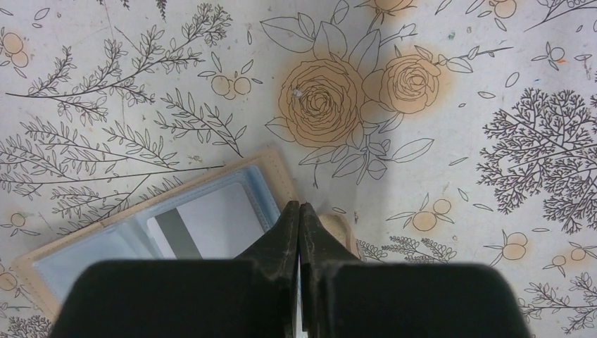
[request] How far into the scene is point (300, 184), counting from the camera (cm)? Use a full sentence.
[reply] The distance between the lens and point (300, 184) is 15.2 cm.
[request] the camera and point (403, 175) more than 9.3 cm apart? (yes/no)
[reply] Yes
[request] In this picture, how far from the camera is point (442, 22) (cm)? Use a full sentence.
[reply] The range from the camera to point (442, 22) is 13.1 cm.
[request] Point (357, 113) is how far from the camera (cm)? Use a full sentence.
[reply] The distance between the lens and point (357, 113) is 14.2 cm.
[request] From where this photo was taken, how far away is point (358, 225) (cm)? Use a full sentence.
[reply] The estimated depth of point (358, 225) from the camera is 15.4 cm.
